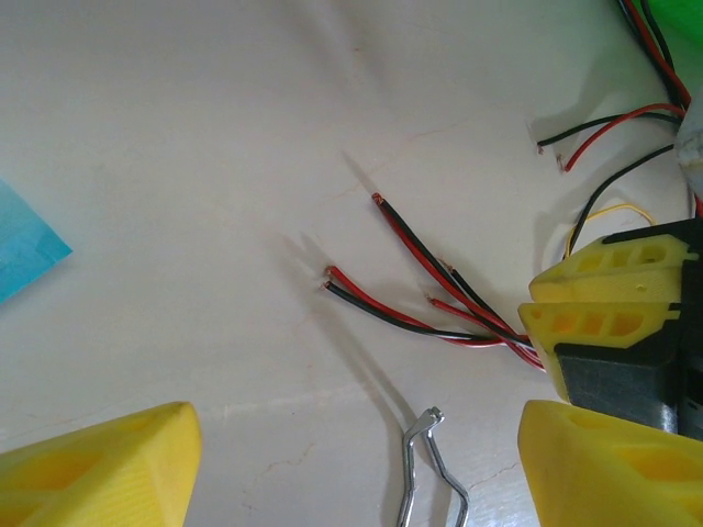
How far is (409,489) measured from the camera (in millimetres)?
216

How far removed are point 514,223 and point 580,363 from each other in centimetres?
10.0

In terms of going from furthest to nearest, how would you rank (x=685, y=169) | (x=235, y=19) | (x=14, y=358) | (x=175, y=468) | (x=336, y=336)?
(x=685, y=169), (x=336, y=336), (x=235, y=19), (x=14, y=358), (x=175, y=468)

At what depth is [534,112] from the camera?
230 millimetres

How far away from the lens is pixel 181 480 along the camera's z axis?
3.41 inches

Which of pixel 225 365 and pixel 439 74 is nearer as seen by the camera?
pixel 225 365

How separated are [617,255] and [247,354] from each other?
15.5 centimetres

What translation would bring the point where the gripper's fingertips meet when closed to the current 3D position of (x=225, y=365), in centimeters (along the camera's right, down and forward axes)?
(-5.1, 0.5, 7.4)

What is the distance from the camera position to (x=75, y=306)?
0.141 metres

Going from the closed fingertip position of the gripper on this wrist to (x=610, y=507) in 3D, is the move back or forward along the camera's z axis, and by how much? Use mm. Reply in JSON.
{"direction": "back", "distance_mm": 31}

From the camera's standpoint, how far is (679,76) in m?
0.290

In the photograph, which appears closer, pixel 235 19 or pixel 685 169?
pixel 235 19

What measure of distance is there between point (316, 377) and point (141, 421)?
0.357 feet

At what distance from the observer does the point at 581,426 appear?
77mm

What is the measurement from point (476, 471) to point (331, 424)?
0.335 feet

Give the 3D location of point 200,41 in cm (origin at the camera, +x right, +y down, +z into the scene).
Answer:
(-5.3, -7.8, 15.0)

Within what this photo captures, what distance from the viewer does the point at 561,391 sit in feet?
0.557

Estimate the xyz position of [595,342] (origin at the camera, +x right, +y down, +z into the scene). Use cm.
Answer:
(8.5, 2.8, 14.9)

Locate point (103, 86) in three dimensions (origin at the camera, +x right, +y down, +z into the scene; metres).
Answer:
(-0.080, -0.057, 0.138)

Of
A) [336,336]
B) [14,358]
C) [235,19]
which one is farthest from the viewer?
[336,336]

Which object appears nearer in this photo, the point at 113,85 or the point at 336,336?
the point at 113,85

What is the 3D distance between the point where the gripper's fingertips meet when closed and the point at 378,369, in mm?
109

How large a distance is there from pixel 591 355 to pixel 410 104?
0.126m

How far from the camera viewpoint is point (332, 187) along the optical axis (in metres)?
0.180

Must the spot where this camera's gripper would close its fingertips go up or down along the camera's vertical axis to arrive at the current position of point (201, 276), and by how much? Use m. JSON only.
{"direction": "up", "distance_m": 0.030}

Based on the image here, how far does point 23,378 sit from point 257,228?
0.090 meters

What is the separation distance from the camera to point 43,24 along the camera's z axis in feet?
0.424
